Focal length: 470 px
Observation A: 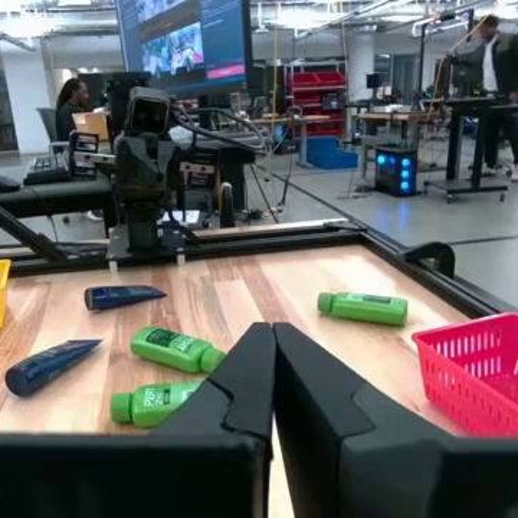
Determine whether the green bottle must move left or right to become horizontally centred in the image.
Right.
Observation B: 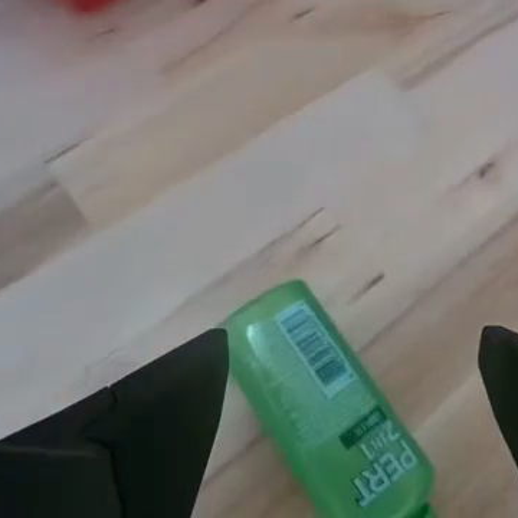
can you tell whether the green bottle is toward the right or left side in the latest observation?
Right.
